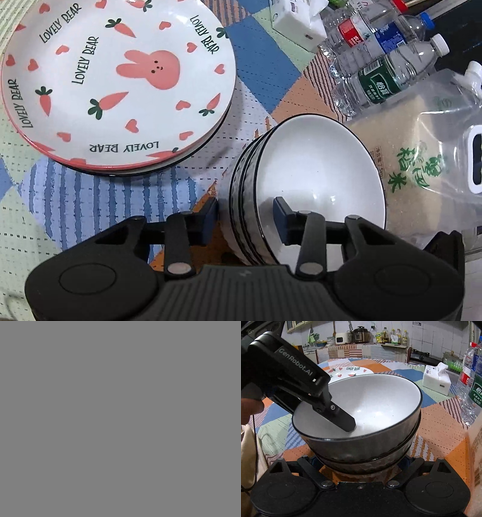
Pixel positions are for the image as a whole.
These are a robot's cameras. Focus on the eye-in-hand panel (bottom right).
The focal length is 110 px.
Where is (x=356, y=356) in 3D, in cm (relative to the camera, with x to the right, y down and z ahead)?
(-5.0, -89.9, 127.8)

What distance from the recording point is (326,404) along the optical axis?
0.100 metres

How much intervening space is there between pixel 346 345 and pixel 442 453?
1.589 meters

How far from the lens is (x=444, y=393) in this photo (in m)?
0.268

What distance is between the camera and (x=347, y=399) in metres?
0.146

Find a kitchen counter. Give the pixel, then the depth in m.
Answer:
(361, 345), 1.134 m

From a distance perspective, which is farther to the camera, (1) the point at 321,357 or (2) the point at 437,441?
(1) the point at 321,357

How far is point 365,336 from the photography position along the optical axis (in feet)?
4.072

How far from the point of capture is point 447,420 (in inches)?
7.70

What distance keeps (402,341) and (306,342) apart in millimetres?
1954

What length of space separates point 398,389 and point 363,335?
1651 millimetres

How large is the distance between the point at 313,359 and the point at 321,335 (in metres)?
0.644

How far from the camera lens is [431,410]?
225 millimetres

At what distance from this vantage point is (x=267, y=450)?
180mm

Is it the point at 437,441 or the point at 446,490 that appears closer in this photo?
the point at 446,490

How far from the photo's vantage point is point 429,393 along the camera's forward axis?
27.8 centimetres

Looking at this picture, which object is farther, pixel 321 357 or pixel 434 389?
pixel 321 357

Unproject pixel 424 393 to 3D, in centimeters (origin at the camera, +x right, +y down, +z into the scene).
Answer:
(18.7, -9.3, 27.7)
